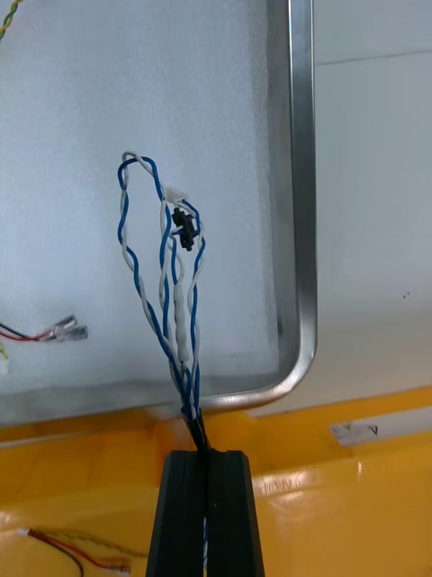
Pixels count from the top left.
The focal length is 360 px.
In this image, the depth of the spot at pixel (x=137, y=201) is roughly 19.3 centimetres.
The spot at pixel (x=75, y=321) is at a depth of 20.8 centimetres.
Seen from the camera, of the spot at pixel (x=367, y=424) and the spot at pixel (x=301, y=169) the further one is the spot at pixel (x=367, y=424).
In the comparison between the spot at pixel (x=361, y=161) and the spot at pixel (x=156, y=47), the closer to the camera is the spot at pixel (x=156, y=47).
The estimated depth of the spot at pixel (x=235, y=447) from the camera is 21.5 centimetres.
